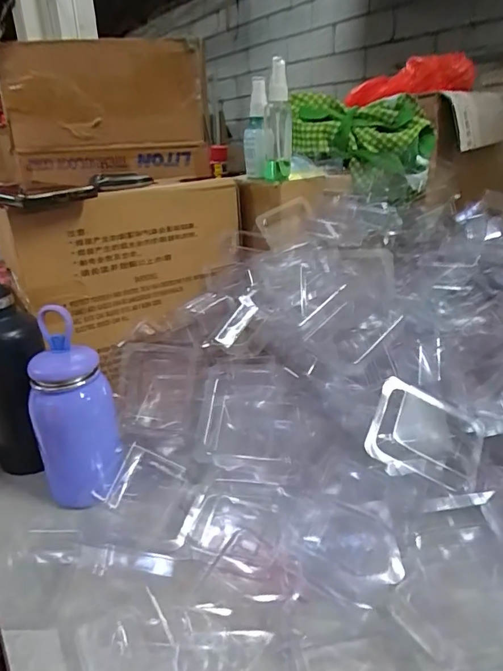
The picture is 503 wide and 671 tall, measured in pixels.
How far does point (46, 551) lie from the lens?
392 mm

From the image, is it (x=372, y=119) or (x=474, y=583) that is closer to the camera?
(x=474, y=583)

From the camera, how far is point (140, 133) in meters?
0.716

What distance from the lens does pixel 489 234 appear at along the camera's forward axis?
555 millimetres

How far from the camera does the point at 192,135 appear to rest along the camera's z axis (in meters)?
0.734

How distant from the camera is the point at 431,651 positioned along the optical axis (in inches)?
12.10

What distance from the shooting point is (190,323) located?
1.680 feet

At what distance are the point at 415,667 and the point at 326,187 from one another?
0.492 metres

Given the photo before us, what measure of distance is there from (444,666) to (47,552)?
1.047 feet

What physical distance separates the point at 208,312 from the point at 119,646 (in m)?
0.306

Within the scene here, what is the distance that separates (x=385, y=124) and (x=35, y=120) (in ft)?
1.786

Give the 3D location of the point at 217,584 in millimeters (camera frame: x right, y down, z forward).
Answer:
(-27, 193, 349)

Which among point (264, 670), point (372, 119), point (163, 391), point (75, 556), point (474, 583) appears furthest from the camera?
point (372, 119)

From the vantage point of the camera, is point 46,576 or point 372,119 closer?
point 46,576

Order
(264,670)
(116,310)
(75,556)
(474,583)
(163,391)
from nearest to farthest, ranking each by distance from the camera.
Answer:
(264,670) → (474,583) → (75,556) → (163,391) → (116,310)

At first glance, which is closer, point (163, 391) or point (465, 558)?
point (465, 558)

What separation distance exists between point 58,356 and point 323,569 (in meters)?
0.287

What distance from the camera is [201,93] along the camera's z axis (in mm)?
724

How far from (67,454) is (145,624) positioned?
172mm

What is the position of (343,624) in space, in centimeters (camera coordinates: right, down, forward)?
(6.6, 20.8, 32.6)

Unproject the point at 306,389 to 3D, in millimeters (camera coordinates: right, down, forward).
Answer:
(54, 53, 441)

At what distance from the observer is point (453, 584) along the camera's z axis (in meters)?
0.347

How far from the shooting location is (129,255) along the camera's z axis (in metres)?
0.546
